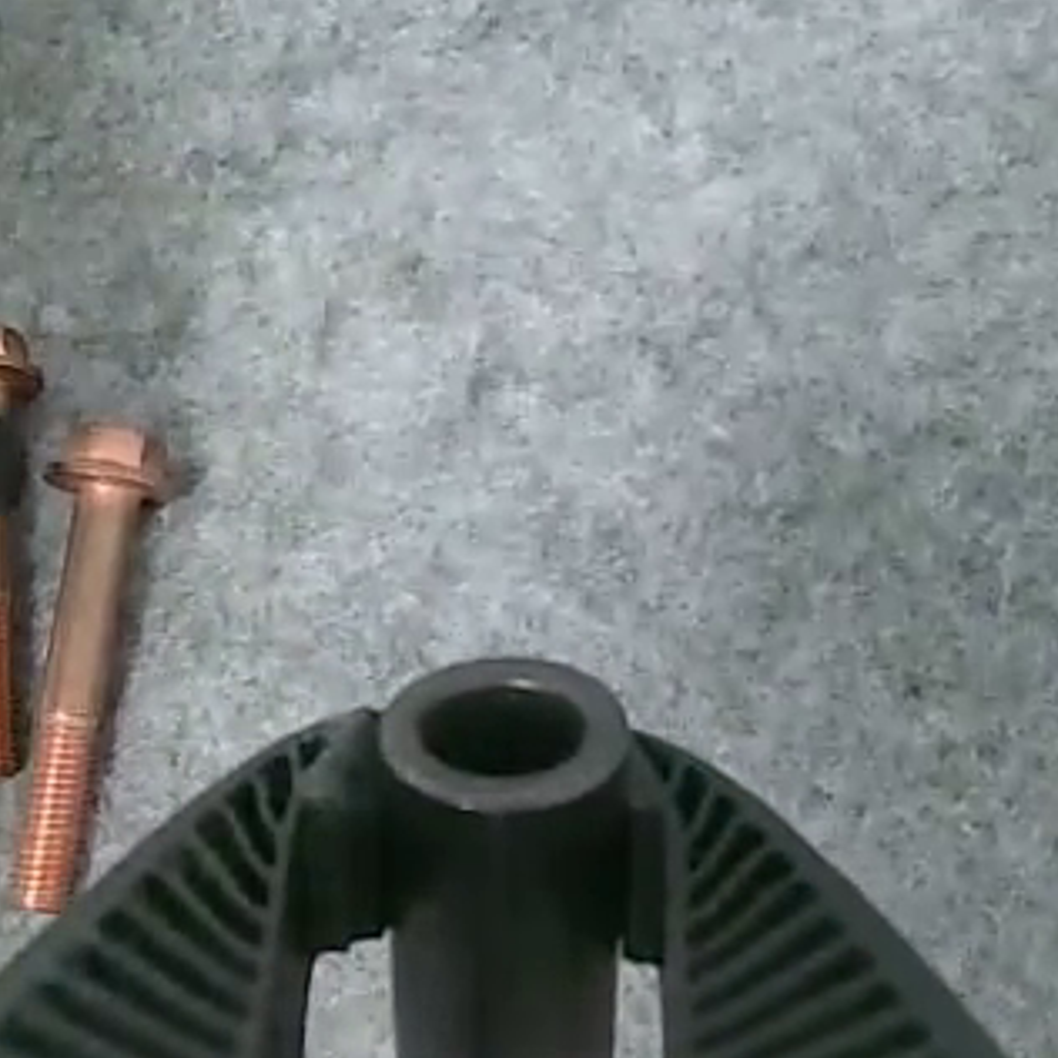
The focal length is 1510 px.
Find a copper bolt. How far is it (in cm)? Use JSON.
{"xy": [112, 467], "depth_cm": 23.7}
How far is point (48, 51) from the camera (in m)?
0.287
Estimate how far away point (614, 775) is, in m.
0.115
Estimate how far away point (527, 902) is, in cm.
11.5
